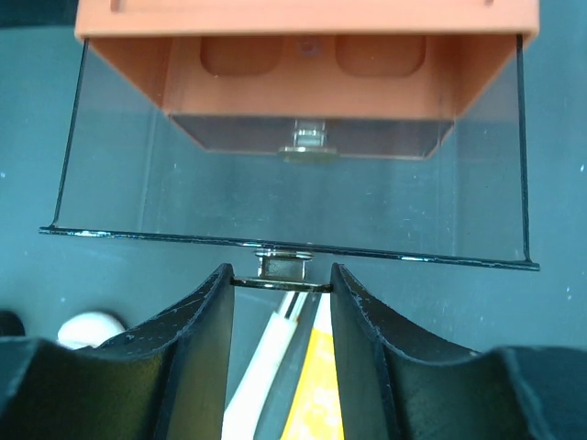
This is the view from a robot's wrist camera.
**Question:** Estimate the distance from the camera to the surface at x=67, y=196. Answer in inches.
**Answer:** 11.4

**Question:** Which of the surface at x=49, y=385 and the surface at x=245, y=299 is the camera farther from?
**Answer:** surface at x=245, y=299

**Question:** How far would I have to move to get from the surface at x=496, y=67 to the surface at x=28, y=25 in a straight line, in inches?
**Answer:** 14.8

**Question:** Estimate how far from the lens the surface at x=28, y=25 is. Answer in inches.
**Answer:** 12.3

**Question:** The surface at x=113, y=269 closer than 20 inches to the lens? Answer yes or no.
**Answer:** yes

